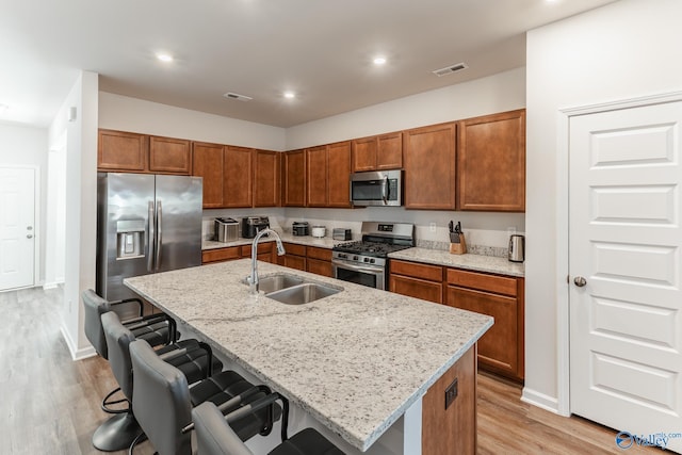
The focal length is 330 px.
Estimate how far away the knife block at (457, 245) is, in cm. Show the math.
Edge pixels: (457, 233), (457, 254)
Real size ≈ 22.5 cm
Size in pixels = 254 − 233 = 21 px
Depth = focal length × real size ÷ size in pixels = 330 × 22.5 ÷ 21 = 353.6 cm
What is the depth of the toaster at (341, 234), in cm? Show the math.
Edge pixels: (332, 234), (352, 234)
Real size ≈ 29.2 cm
Size in pixels = 352 − 332 = 20 px
Depth = focal length × real size ÷ size in pixels = 330 × 29.2 ÷ 20 = 481.8 cm
